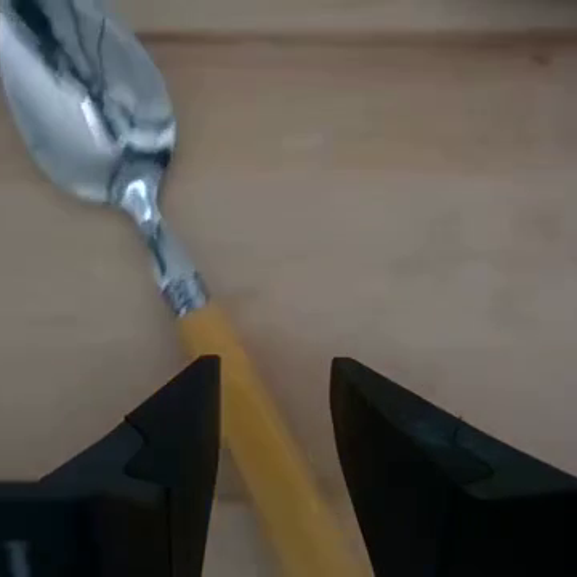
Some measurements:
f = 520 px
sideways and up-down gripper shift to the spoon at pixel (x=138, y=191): left 38mm, then up 32mm
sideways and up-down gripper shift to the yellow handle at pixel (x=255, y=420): left 5mm, then down 20mm
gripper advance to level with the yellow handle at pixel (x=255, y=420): 16mm
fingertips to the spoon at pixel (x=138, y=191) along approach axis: 52mm
